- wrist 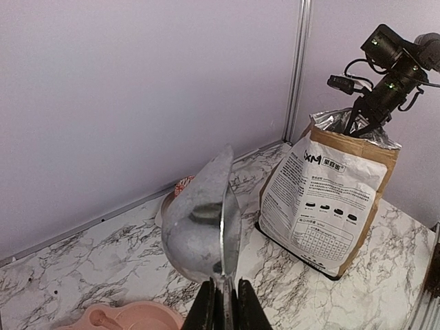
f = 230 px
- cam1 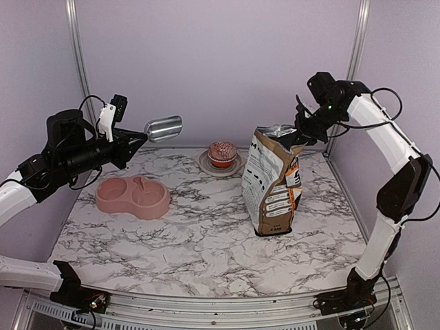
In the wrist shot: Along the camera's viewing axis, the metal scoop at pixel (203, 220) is 10.2 cm out.
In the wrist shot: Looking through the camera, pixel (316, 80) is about 80.3 cm away.
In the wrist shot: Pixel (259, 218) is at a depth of 60.3 cm.
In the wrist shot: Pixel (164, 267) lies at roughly 47.0 cm from the camera.
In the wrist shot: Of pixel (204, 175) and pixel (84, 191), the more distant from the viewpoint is pixel (84, 191).
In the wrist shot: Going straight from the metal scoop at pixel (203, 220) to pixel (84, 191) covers 55.8 cm.
